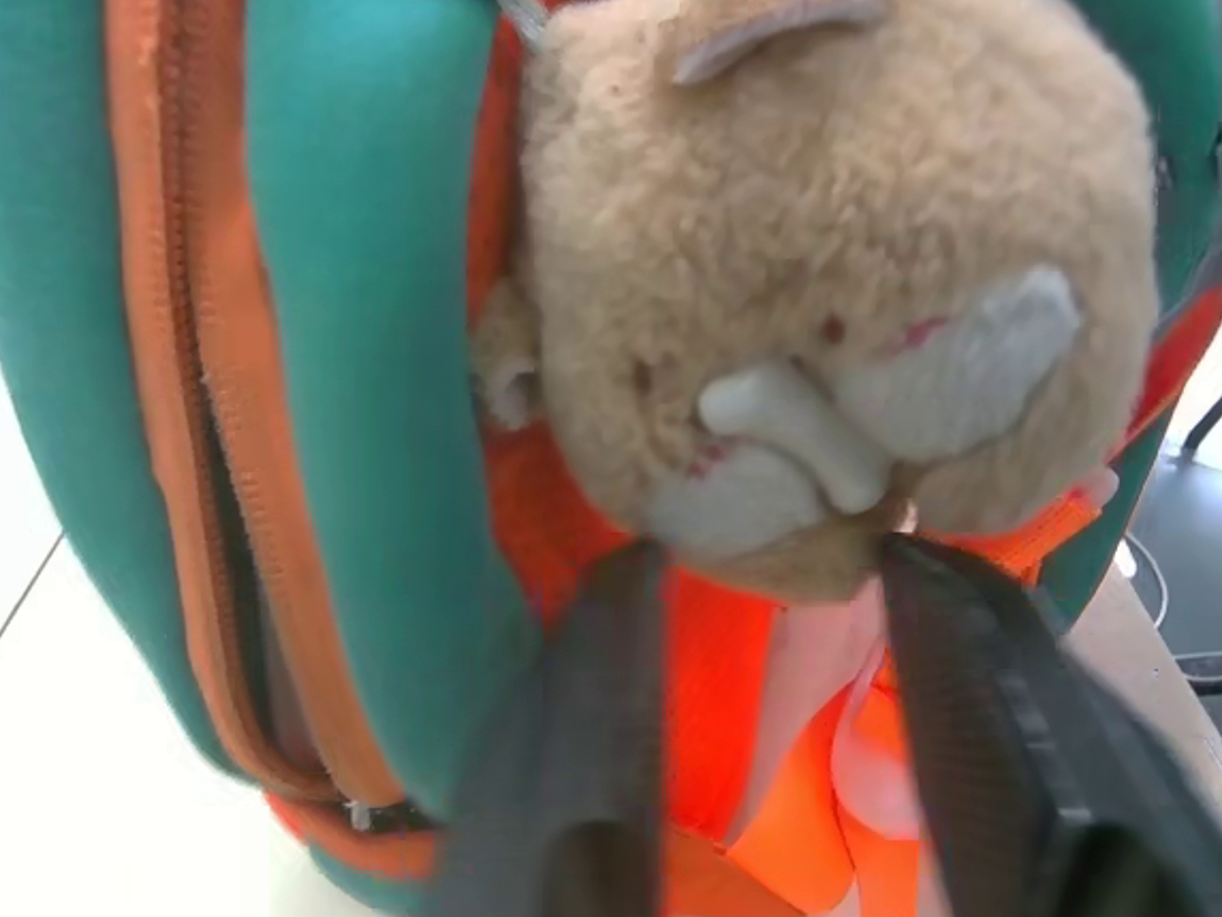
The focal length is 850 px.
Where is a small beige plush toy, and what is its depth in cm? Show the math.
Location: (829, 289)
Endpoints: (492, 292), (1154, 292)
Apparent size = 1154 - 492 = 662 px
True size ~ 6.2 cm
Depth = focal length * true size / apparent size = 850 * 6.2 / 662 = 8.0 cm
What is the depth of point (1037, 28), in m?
0.074
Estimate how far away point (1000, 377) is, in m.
0.078
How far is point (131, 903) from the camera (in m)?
0.239
